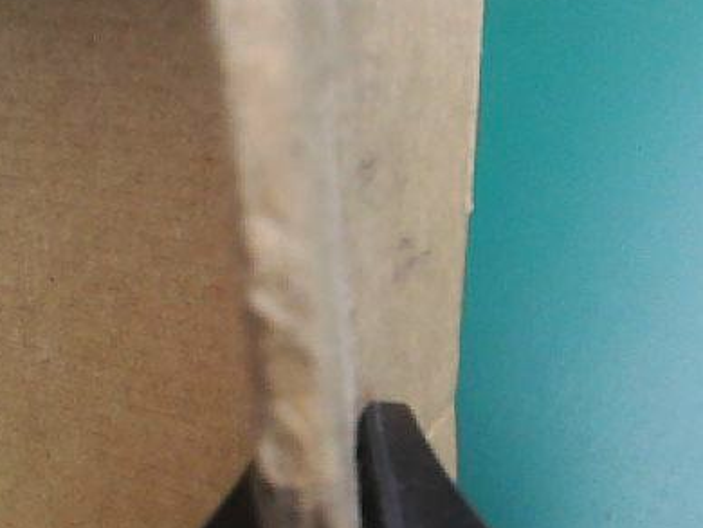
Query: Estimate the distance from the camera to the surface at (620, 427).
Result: 321 millimeters
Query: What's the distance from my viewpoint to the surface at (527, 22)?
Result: 417 millimeters
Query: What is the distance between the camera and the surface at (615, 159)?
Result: 371 millimeters
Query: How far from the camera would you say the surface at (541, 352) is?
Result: 341 millimeters
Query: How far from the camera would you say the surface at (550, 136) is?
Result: 385 millimeters
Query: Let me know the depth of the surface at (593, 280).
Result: 349 millimeters
